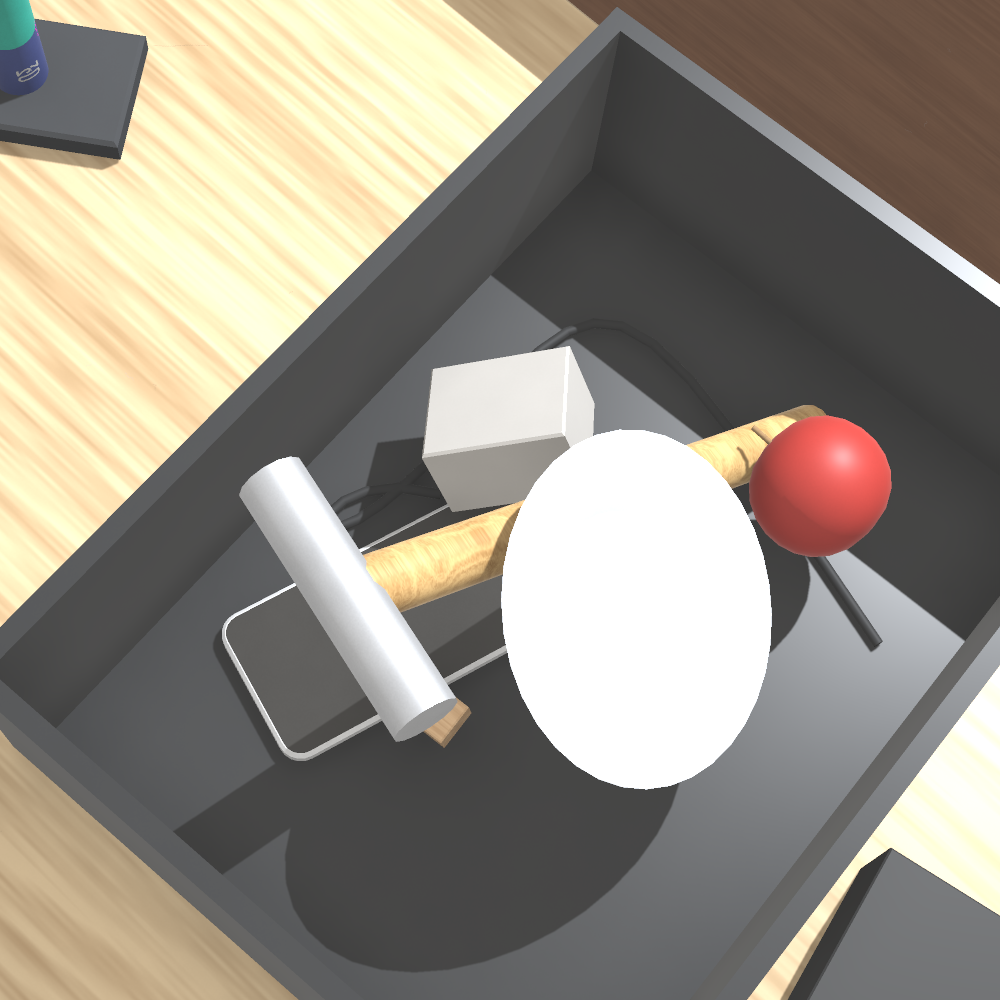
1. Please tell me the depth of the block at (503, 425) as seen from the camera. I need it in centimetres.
79.5
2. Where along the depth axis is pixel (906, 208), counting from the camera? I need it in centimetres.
141.3
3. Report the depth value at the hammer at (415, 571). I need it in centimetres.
68.4
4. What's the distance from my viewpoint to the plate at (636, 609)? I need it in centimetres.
74.9
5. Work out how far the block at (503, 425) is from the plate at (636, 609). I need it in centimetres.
10.4
